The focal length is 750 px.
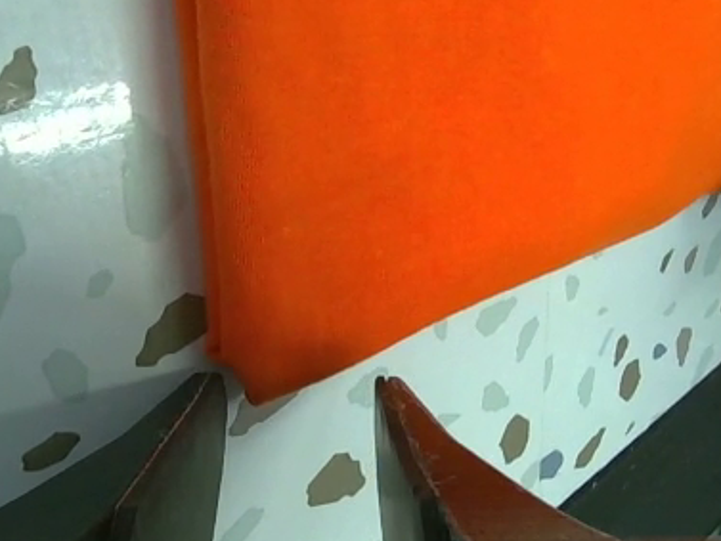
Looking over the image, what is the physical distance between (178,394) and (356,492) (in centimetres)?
8.3

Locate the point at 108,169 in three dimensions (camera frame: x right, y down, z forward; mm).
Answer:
(-42, -17, 122)

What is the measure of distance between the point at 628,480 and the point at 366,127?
234mm

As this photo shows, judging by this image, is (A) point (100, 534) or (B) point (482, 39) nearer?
(A) point (100, 534)

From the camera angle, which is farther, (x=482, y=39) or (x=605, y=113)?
(x=605, y=113)

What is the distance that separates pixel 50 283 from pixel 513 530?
0.08 meters

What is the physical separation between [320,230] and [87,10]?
5.6 centimetres

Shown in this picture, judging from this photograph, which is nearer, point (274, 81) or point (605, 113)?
point (274, 81)

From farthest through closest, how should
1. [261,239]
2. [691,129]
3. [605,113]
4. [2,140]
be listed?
[691,129] → [605,113] → [261,239] → [2,140]

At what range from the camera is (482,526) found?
78 millimetres

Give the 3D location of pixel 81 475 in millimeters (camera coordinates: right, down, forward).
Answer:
(-35, 25, 91)

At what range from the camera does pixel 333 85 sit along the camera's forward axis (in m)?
0.13

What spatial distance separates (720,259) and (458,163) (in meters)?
0.20

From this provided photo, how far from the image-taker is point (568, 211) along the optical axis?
0.629ft

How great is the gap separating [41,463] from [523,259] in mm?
118

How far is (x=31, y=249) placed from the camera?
0.386 feet

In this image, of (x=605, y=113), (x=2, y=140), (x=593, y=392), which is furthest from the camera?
(x=593, y=392)

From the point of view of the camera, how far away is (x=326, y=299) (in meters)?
0.15

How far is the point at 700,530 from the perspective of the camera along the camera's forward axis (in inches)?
15.42

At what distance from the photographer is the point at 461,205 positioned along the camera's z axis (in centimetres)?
16.5

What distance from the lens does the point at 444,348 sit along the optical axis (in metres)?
0.20

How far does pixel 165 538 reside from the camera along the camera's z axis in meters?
0.09

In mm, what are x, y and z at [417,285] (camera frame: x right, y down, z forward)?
(12, 3, 164)
